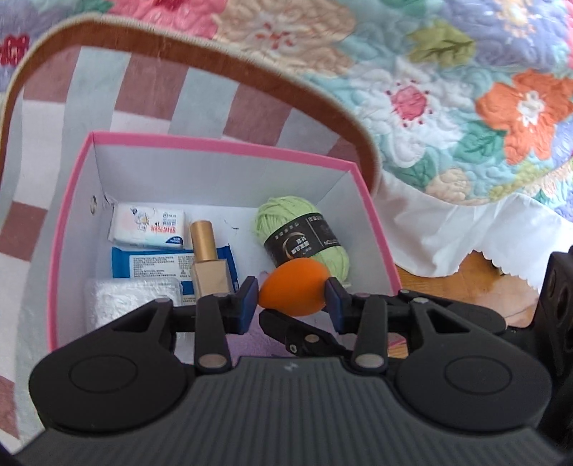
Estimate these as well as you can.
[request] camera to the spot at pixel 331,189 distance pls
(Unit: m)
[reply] 0.338
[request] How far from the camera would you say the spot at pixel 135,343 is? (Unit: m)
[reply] 0.061
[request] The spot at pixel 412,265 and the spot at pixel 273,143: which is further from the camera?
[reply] spot at pixel 412,265
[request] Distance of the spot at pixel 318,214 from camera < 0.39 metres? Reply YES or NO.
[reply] YES
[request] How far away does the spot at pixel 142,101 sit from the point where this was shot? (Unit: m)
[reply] 0.241
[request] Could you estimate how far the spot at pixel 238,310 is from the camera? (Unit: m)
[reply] 0.103
